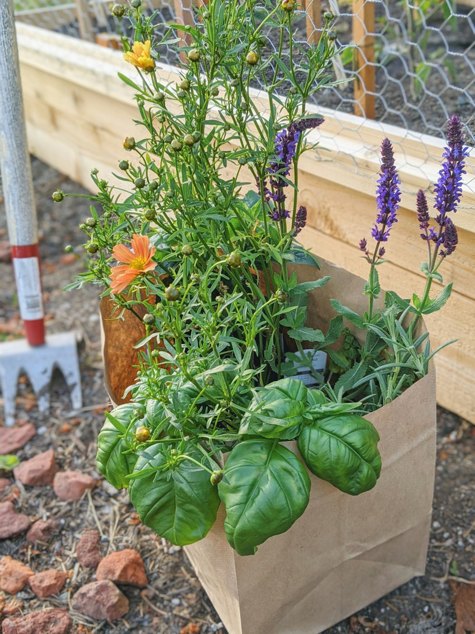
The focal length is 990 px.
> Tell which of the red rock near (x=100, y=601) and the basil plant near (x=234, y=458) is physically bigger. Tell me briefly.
Going with the basil plant.
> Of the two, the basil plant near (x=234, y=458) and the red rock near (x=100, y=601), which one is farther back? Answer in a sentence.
The red rock is more distant.
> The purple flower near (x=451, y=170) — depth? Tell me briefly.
35.0 inches or so.
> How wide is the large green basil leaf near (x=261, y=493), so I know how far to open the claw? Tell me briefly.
The large green basil leaf near (x=261, y=493): about 3.0 inches.
